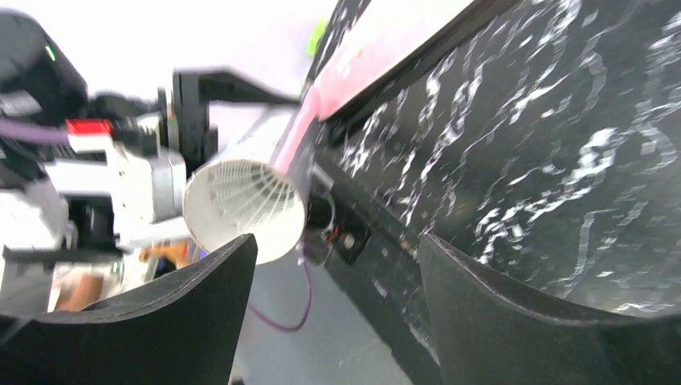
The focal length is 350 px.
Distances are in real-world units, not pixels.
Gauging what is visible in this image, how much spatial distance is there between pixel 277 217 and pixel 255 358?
0.643m

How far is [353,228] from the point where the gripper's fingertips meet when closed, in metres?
0.403

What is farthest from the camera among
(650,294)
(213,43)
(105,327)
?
(213,43)

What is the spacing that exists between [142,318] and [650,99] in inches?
15.47

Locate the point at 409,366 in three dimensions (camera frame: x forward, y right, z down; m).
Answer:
(0.441, 0.088, 0.218)

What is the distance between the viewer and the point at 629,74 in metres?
0.306

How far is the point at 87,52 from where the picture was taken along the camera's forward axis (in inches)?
22.04

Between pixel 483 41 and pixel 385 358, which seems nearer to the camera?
pixel 483 41

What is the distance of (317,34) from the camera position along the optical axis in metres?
0.712

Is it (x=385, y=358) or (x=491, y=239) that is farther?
(x=385, y=358)

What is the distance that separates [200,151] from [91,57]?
451mm

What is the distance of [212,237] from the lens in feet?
0.649

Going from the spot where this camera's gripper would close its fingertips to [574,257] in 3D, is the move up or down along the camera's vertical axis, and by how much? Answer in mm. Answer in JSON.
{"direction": "down", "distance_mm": 37}

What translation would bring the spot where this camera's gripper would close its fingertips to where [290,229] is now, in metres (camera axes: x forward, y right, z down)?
(0.048, -0.027, -0.001)

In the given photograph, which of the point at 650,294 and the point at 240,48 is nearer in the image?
the point at 650,294

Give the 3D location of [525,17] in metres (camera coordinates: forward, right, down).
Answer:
(0.384, 0.206, -0.200)

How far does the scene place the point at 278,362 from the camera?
0.670 m

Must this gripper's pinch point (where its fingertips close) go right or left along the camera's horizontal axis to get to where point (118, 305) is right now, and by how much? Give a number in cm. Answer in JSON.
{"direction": "left", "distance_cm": 4.5}

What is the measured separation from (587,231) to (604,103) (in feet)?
0.395

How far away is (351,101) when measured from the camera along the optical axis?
22.46 inches

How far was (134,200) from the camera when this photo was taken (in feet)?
0.673

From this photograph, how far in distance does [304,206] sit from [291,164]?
2.9 centimetres

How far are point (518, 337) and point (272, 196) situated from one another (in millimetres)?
165

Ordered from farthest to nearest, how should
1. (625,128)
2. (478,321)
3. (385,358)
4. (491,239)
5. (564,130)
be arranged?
1. (385,358)
2. (491,239)
3. (564,130)
4. (625,128)
5. (478,321)

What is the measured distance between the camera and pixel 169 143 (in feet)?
0.806

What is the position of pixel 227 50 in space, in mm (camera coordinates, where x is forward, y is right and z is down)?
(669, -220, -283)

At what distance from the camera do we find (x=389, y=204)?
1.657ft
